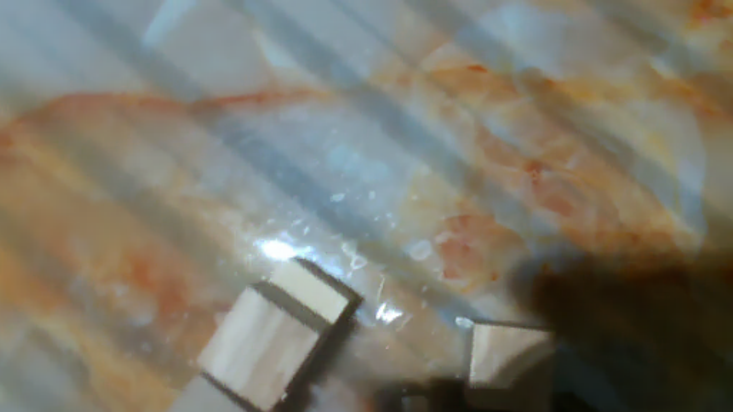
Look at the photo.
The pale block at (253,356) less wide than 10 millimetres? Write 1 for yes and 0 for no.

0

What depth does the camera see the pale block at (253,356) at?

Maybe 207 millimetres.

